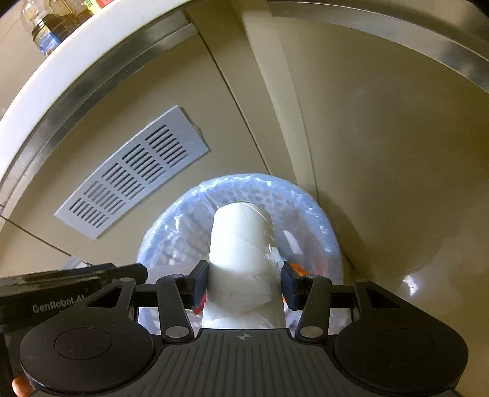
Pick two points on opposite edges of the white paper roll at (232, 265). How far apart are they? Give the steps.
Actual size ≈ 3.9 cm
Opposite edges: (209, 265), (277, 265)
Apparent size = 277 - 209 = 68 px
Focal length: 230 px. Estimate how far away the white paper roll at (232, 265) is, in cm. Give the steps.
Depth = focal length × actual size / apparent size = 230 × 3.9 / 68 = 13.2 cm
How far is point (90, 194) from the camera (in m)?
0.249
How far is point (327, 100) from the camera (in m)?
0.155
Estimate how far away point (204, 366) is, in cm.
4.4
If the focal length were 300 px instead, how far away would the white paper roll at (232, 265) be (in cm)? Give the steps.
Depth = focal length × actual size / apparent size = 300 × 3.9 / 68 = 17.2 cm
